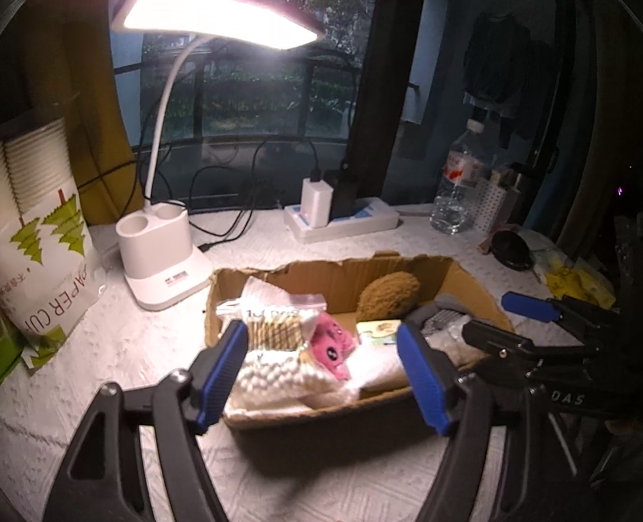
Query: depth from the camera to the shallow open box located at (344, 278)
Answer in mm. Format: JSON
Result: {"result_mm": 251}
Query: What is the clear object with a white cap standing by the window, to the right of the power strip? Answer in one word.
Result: Bottle
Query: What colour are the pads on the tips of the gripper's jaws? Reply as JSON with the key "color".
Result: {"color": "blue"}
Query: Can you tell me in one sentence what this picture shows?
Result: Black gripper jaws reach toward an open container of small bagged items and soft toys on a white-covered table by a dark window, with a lit lamp, a stack of paper cups and a water bottle nearby.
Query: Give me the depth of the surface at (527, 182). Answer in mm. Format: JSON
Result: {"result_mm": 463}
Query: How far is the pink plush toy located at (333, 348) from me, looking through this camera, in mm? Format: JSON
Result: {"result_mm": 198}
